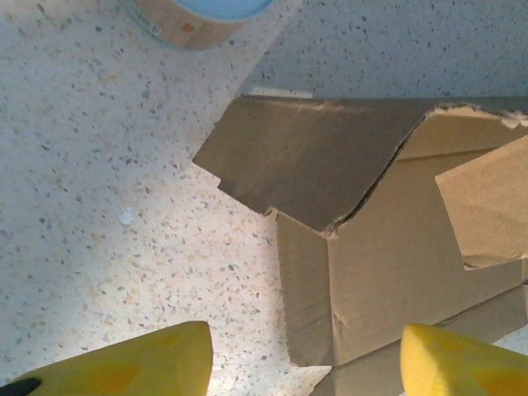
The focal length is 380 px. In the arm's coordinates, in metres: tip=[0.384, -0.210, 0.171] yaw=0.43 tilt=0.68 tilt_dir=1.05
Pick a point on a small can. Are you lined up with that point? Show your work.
Small can: at (190, 11)
Where the gripper would land if it went straight down: (164, 240)
Offset right in the picture: about 0.002 m
Offset up in the picture: about 0.111 m
Picture right, in the arm's axes = (cos(yaw), sin(yaw)) = (cos(0.43), sin(0.43)) = (0.909, 0.417)
Picture up, in the arm's axes = (-sin(yaw), cos(yaw)) = (-0.417, 0.909)
Move = offset right * picture right + offset up * picture up = 0.002 * (0.909, 0.417) + 0.111 * (-0.417, 0.909) = (-0.044, 0.102) m
Target = tip + move = (0.384, -0.210) + (-0.044, 0.102) = (0.340, -0.108) m
Distance to move = sqrt((-0.044)^2 + 0.102^2) = 0.111 m
Lined up (within 0.02 m)? 0.111 >= 0.02, so no
